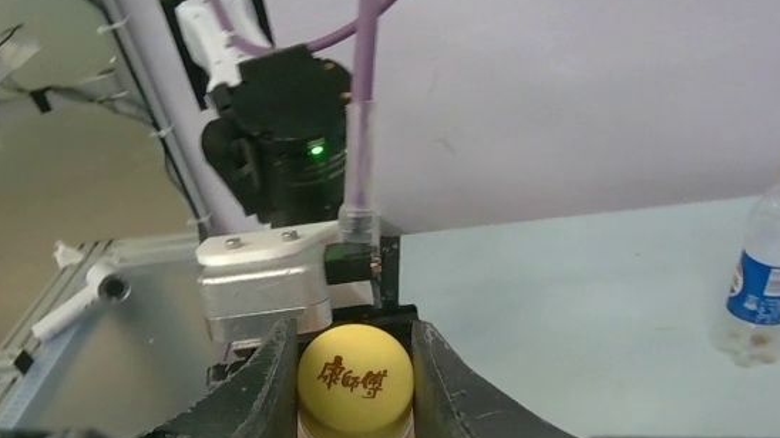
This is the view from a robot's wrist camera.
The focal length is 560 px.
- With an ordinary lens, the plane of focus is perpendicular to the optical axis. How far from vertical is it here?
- ~33 degrees
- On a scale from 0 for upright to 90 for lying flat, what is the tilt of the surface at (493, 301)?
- ~90 degrees
